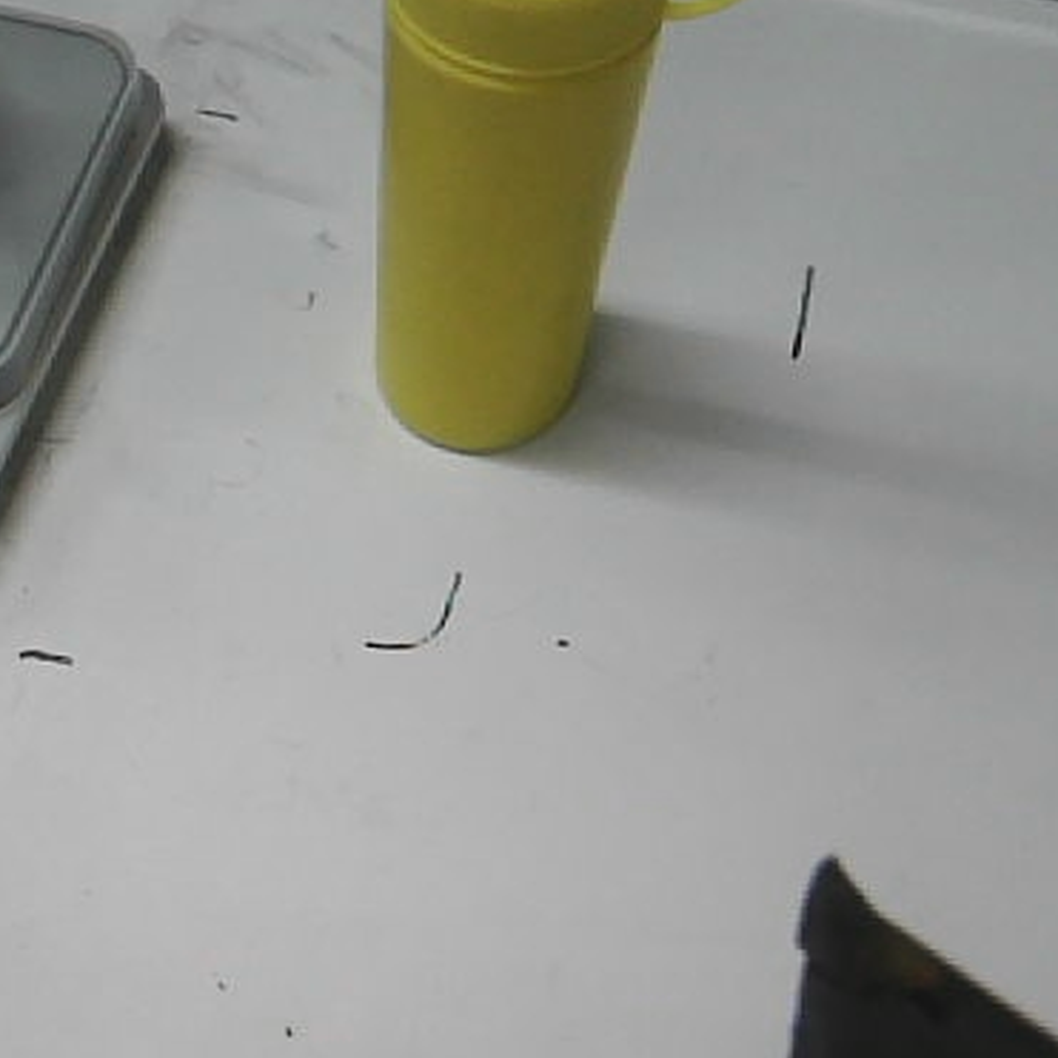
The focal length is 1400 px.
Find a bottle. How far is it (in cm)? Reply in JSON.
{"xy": [514, 89], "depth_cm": 30.4}
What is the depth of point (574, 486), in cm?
42.8
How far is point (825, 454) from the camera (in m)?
0.432
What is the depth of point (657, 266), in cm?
46.5
